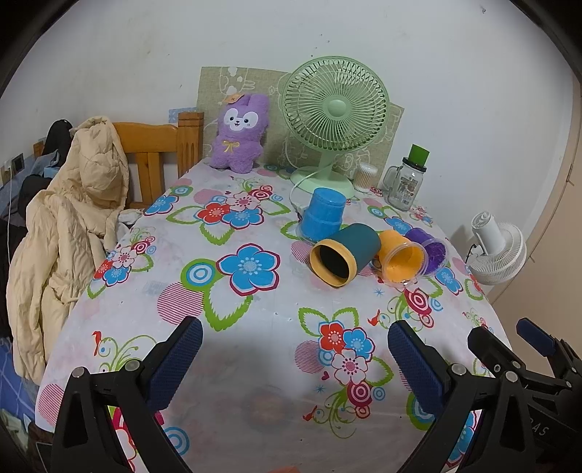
Q: If sunlight bounced off a mirror at the green desk fan and landed on the purple cup at x=435, y=247, which way in the frame would the reflected light travel, right or left? Answer in JSON.
A: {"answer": "right"}
Q: If the photo were a map with north at the top, would the green desk fan be south of the blue cup at x=322, y=217? Answer in JSON.
A: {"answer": "no"}
Q: In a horizontally flipped copy of this photo, which side of the blue cup at x=322, y=217 would the purple cup at x=435, y=247 be on: right or left? Answer in JSON.
A: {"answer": "left"}
Q: Cropping slivers off the image's upper edge, which object is lost sooner, the green desk fan or the purple cup at x=435, y=247? Answer in JSON.
A: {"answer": "the green desk fan"}
